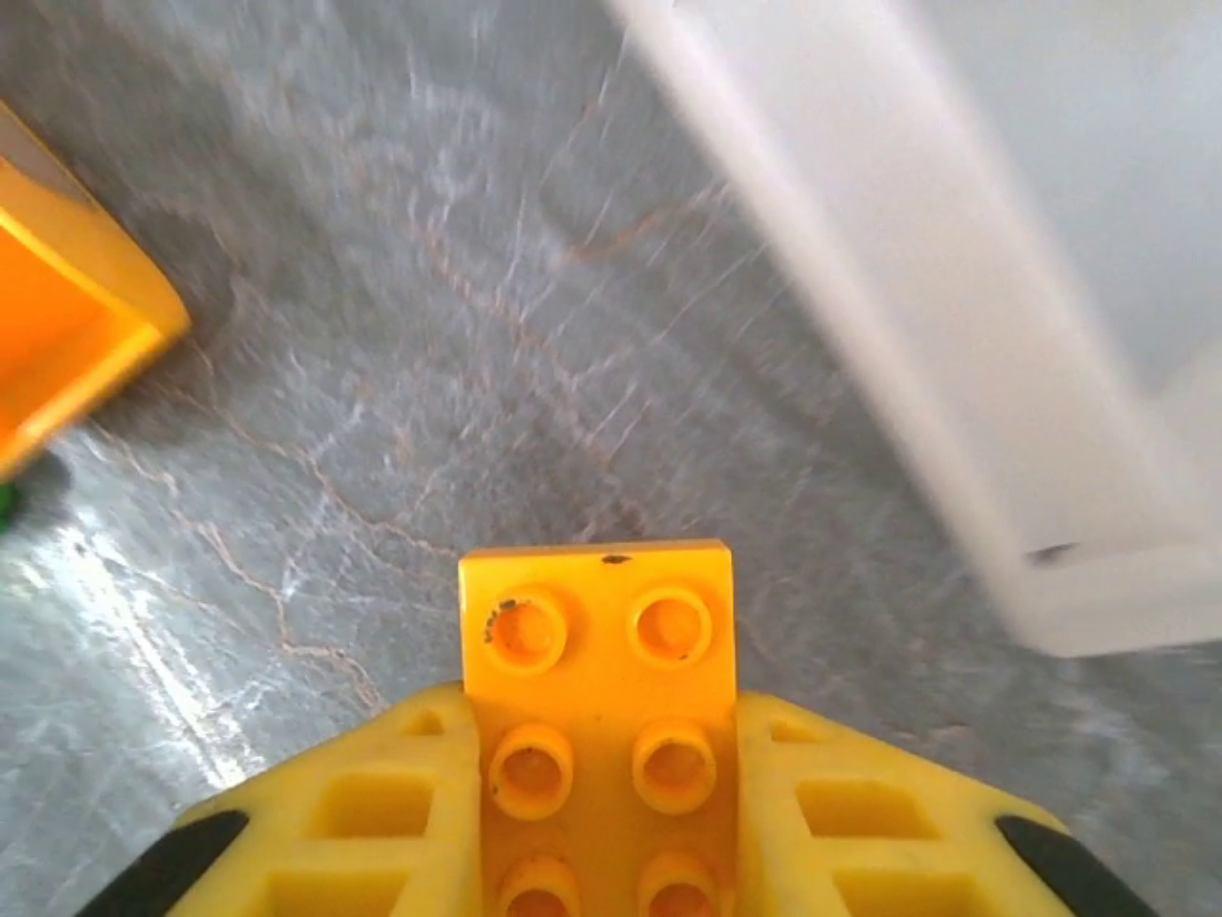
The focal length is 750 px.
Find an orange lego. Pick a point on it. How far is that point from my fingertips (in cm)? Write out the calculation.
Where the fingertips would meet: at (621, 733), depth ≈ 9.3 cm
Orange lego: at (596, 648), depth ≈ 8.3 cm
Ahead = object depth - fingertip depth = 8.3 - 9.3 = -1.0 cm
Right of the fingertips ≈ -0.3 cm
Down from the fingertips ≈ -1.3 cm
Total distance = √(ahead² + right² + down²) = √((-1.0)² + (-0.3)² + (-1.3)²) = 1.7 cm
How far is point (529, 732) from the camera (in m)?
0.081
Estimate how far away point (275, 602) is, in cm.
12.2
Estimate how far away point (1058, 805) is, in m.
0.141
